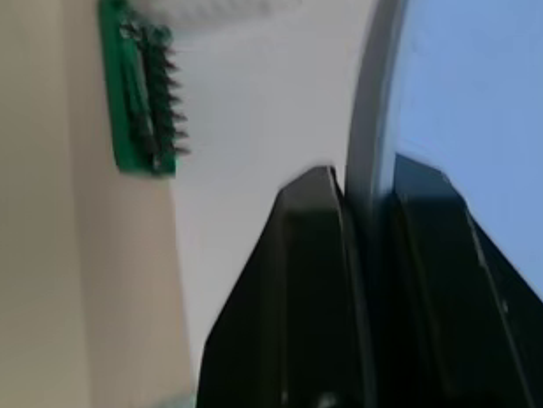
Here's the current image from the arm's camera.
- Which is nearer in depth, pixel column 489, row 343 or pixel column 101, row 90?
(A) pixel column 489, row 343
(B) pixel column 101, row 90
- (A) pixel column 489, row 343
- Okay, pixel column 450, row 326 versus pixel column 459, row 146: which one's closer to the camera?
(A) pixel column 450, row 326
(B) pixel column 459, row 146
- (A) pixel column 450, row 326
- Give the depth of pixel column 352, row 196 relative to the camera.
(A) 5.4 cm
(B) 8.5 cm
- (B) 8.5 cm
